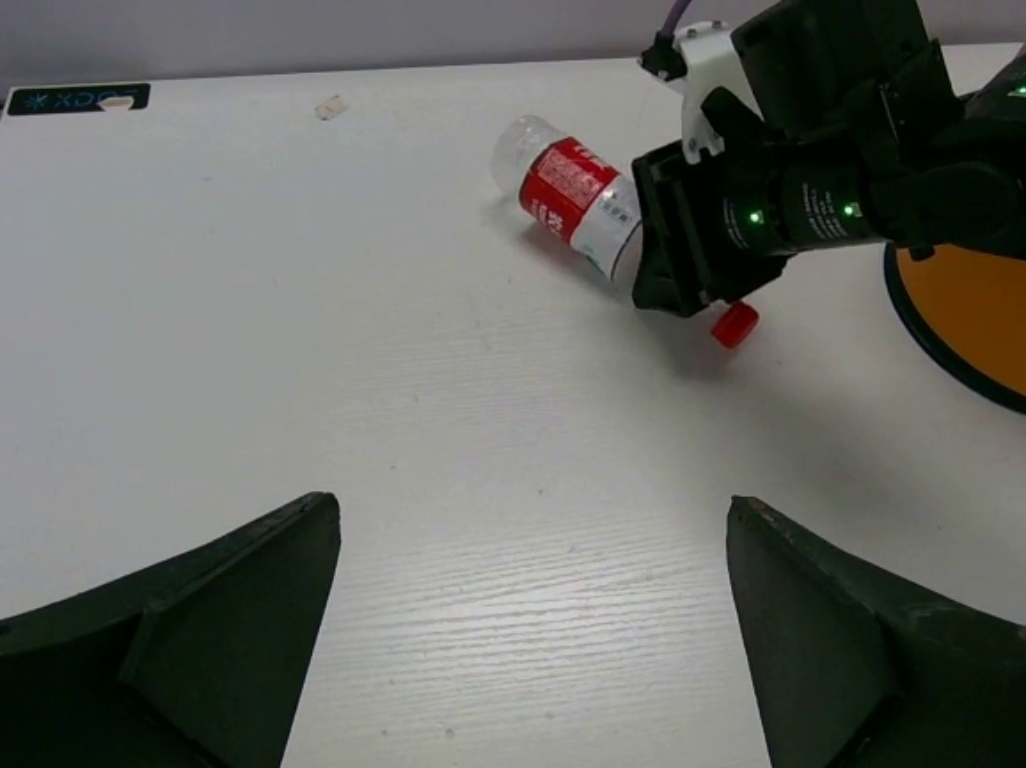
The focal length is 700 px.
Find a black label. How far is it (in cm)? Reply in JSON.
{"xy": [48, 98], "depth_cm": 58.4}
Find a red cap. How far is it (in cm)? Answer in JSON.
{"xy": [739, 320], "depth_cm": 47.3}
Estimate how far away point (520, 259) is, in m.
0.53
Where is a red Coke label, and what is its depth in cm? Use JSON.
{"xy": [565, 181], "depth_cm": 48.3}
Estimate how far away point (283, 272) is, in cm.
51.0
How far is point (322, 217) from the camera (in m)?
0.54
